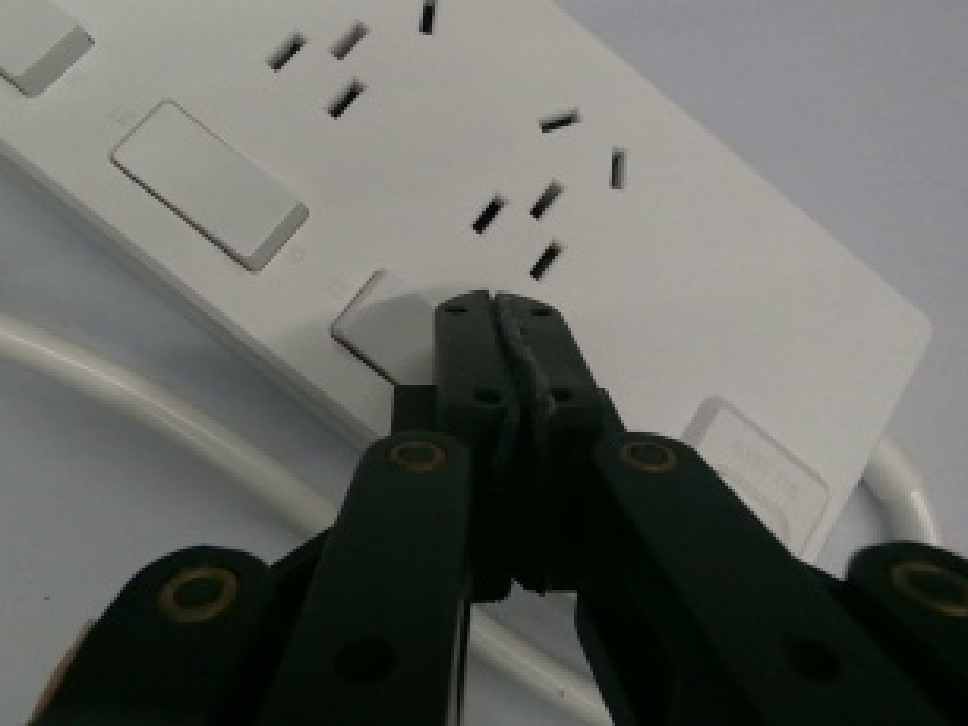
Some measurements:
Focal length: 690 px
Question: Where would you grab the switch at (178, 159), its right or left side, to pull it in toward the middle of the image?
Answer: right

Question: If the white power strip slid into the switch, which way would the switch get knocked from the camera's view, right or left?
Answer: left

